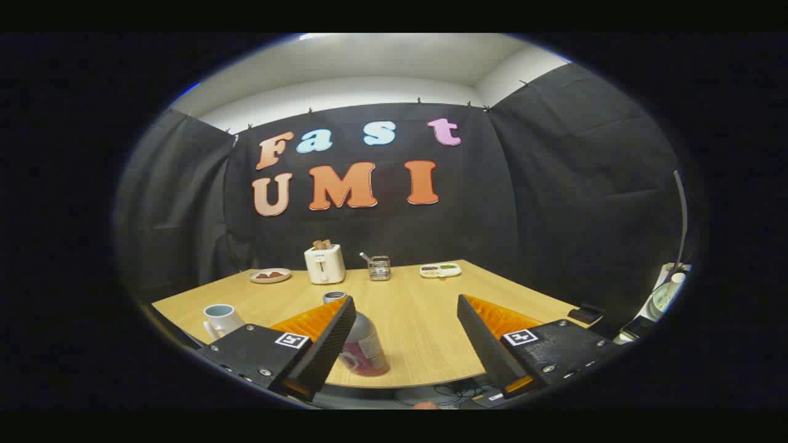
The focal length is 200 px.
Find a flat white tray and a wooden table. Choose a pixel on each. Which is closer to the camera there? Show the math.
Flat white tray: at (440, 270), depth ≈ 75.9 cm
Wooden table: at (425, 326), depth ≈ 37.8 cm
Compare the depths: 37.8 < 75.9
Answer: wooden table
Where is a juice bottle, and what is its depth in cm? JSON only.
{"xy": [363, 345], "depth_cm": 18.4}
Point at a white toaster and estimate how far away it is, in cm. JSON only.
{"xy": [324, 263], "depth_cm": 70.4}
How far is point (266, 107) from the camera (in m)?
1.089
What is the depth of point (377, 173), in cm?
98.9
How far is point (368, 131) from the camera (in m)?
0.997
